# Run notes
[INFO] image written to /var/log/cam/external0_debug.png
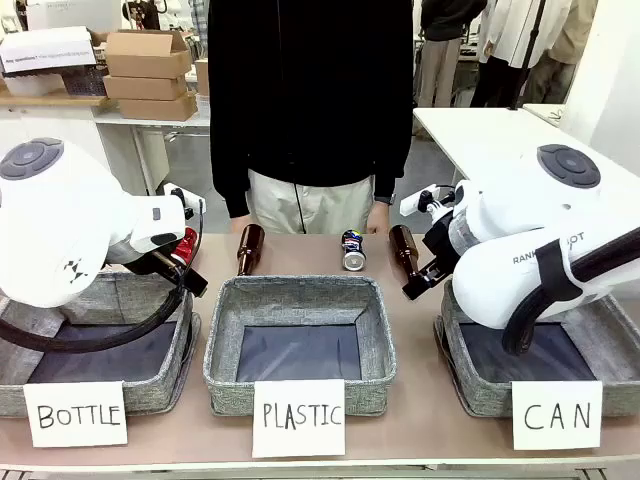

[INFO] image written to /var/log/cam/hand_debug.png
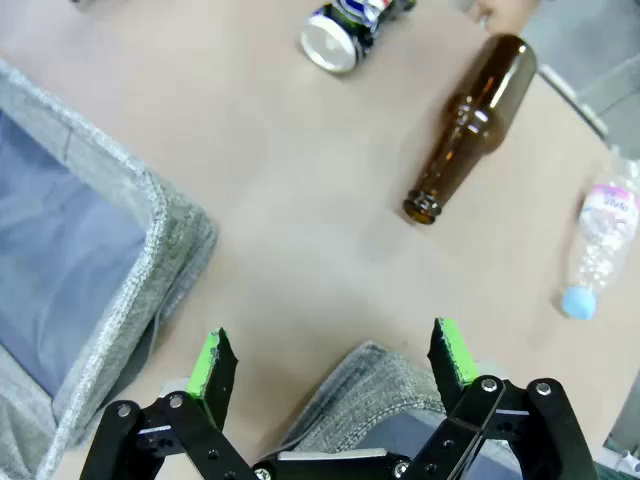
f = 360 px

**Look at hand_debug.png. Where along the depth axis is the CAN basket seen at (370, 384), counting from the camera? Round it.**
19cm

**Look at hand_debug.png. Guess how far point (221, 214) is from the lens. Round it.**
25cm

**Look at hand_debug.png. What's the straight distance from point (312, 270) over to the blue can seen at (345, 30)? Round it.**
17cm

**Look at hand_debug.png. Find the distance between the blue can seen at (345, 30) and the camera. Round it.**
23cm

